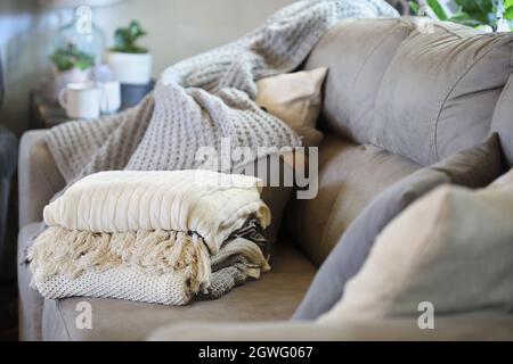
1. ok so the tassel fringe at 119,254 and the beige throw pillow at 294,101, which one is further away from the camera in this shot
the beige throw pillow
